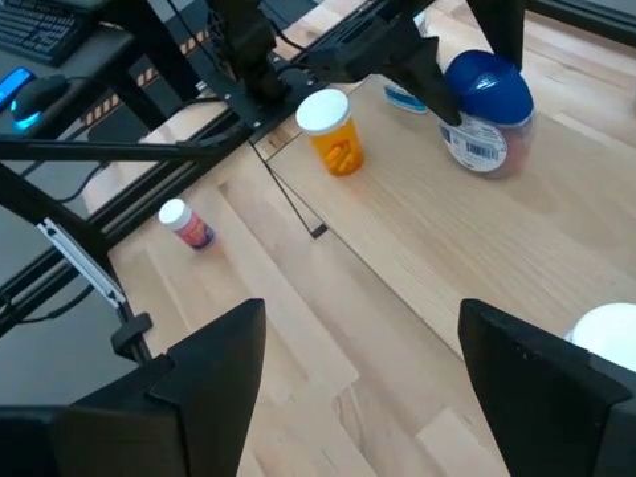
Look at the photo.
Prompt: Check whether the surface at (606, 139) lies at a greater depth than the surface at (70, 379).
[A] Yes
[B] No
Response: B

Prompt: how far away is the surface at (581, 215) from the camera in this shot
[A] 591 mm
[B] 155 mm
[C] 302 mm
Response: C

Prompt: How much distance separates the camera from the surface at (502, 342)?
[A] 167 mm
[B] 85 mm
Response: B

Prompt: hey which is further back, the surface at (543, 29) or the surface at (141, 164)
[A] the surface at (543, 29)
[B] the surface at (141, 164)
Response: B

